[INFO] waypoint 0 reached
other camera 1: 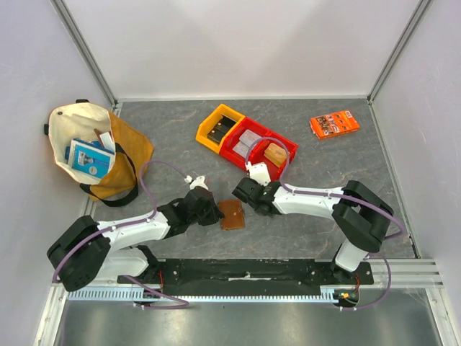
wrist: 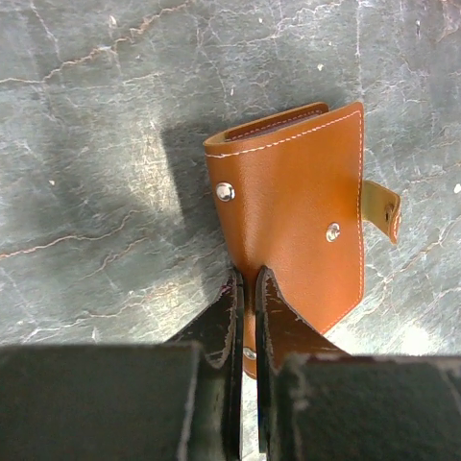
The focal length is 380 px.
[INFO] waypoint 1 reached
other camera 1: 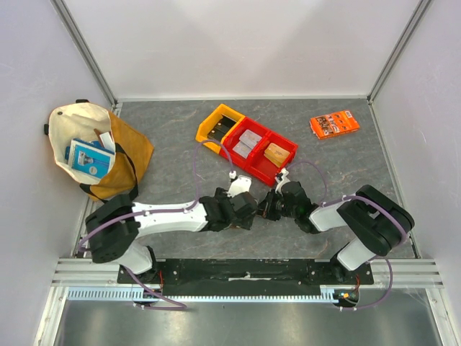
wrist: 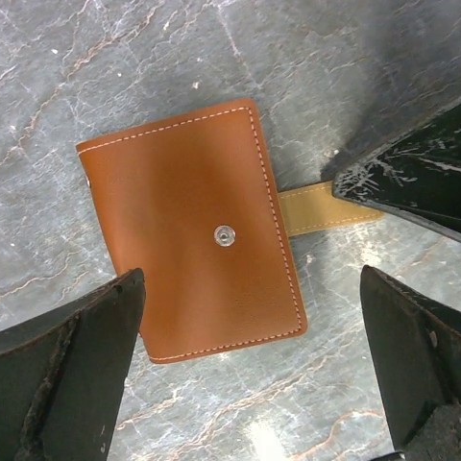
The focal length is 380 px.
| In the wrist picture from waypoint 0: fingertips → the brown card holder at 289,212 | 31 millimetres. |
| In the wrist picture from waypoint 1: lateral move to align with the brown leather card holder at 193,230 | 25 millimetres to the left. |
